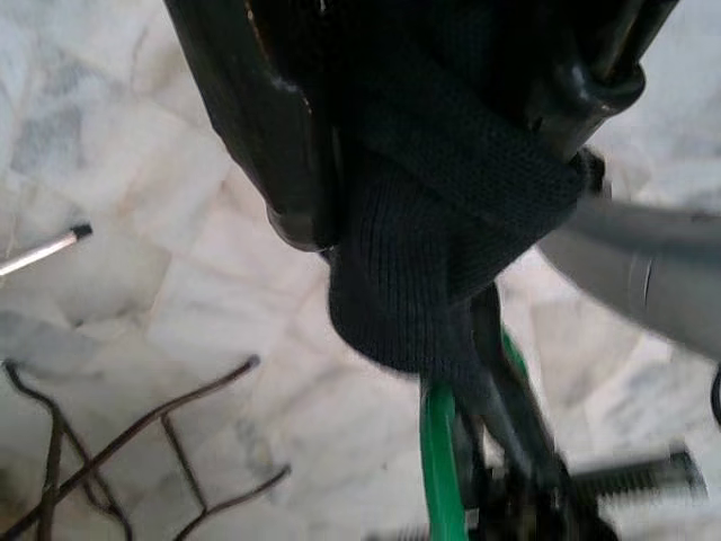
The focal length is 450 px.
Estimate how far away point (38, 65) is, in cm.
74.8
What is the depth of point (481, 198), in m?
0.063
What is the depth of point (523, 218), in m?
0.063
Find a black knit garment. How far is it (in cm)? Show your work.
Position in the image: (454, 191)
Edge pixels: (345, 195), (578, 198)
Apparent size = √((578 − 345)² + (198 − 195)²) = 233 px
Actual size ≈ 3.5 cm
Distance = focal length × actual size / apparent size = 450 × 3.5 / 233 = 6.8 cm
